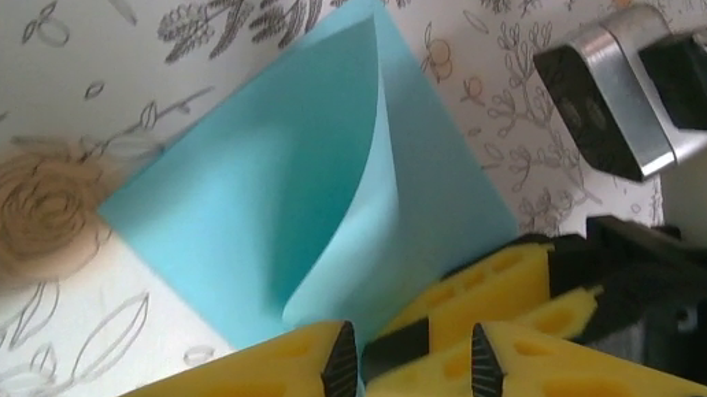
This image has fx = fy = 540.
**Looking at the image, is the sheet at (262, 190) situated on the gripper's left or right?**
Hmm, left.

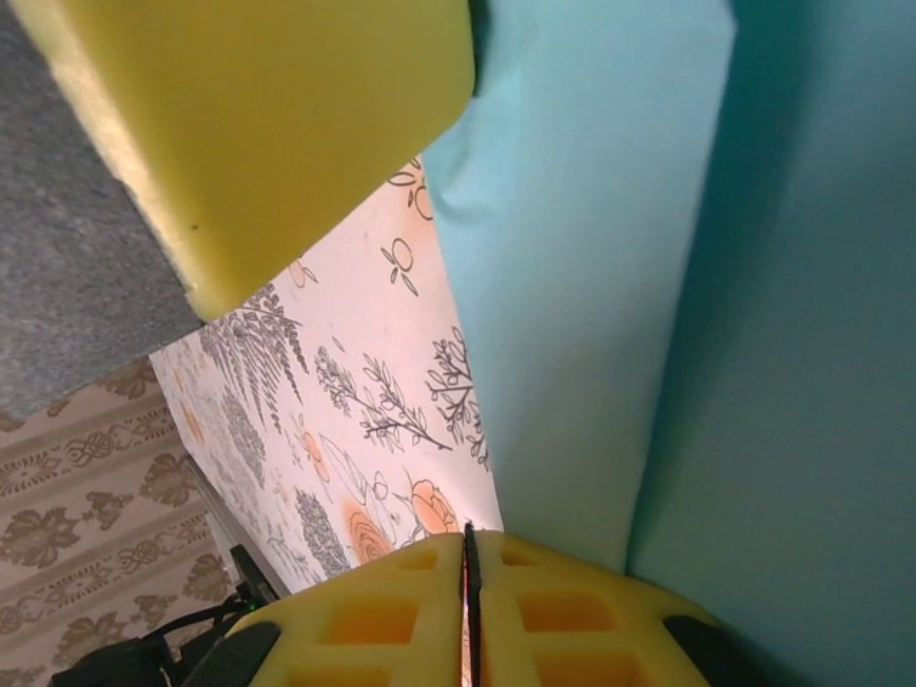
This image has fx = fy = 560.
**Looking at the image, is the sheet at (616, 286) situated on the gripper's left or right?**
Hmm, right.

